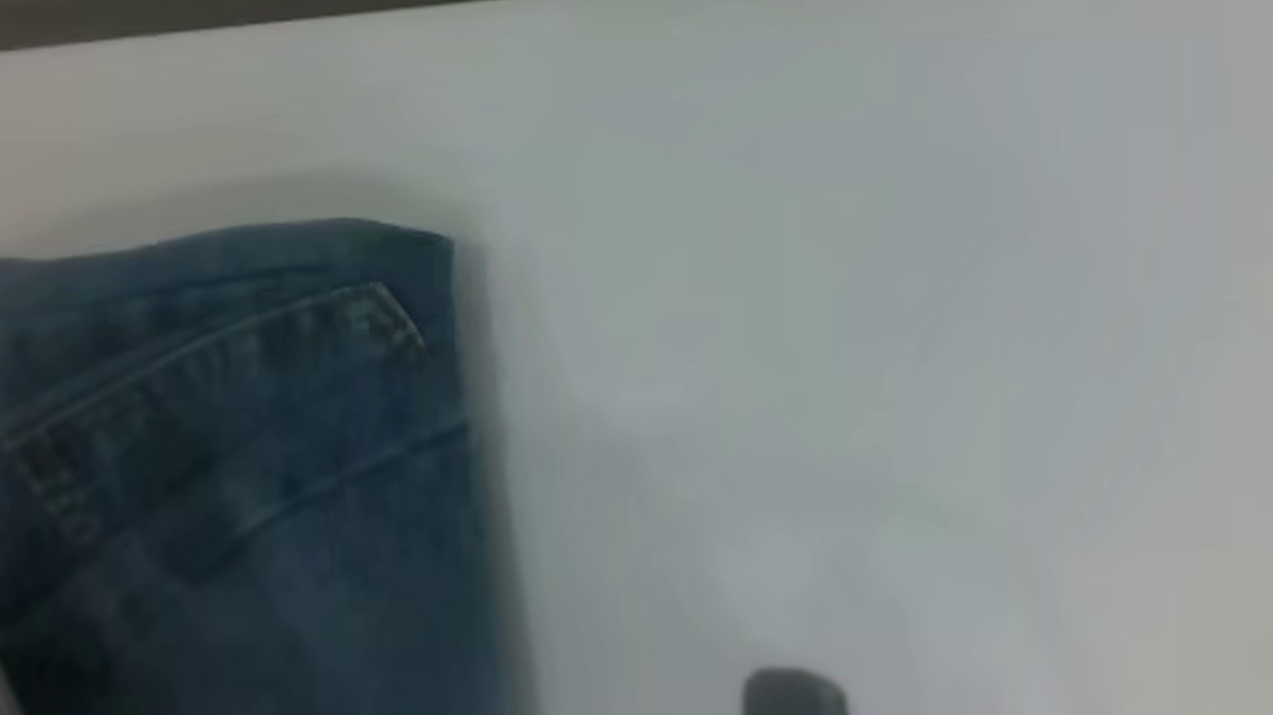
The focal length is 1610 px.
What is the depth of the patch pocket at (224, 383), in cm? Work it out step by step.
Physical size ≈ 12.6 cm
Opposite edges: (39, 497), (383, 286)
Size in the image = sqrt((383 - 39)^2 + (497 - 286)^2) = 404 px
Distance = focal length * physical size / size in the image = 1610 * 12.6 / 404 = 50.2 cm
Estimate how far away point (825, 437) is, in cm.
43.3
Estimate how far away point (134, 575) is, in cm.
48.1
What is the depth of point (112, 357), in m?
0.498
